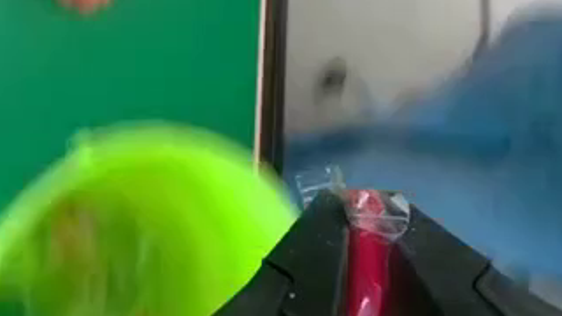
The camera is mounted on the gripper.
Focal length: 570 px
Comparing the surface at <276, 236> with the surface at <167, 25>, the nearer to the camera is the surface at <276, 236>.
In the real scene, the surface at <244, 109> and the surface at <436, 37> are separated by 69 in, point to point.
Of the surface at <202, 297> and the surface at <436, 37>, the lower depth value goes to the surface at <202, 297>.
In camera coordinates, the surface at <244, 109> has a depth of 15 in.
As far as I can tell, the surface at <438, 18> is 79 in from the camera.
From the viewpoint of this photo, the surface at <206, 295> is 12 in away.
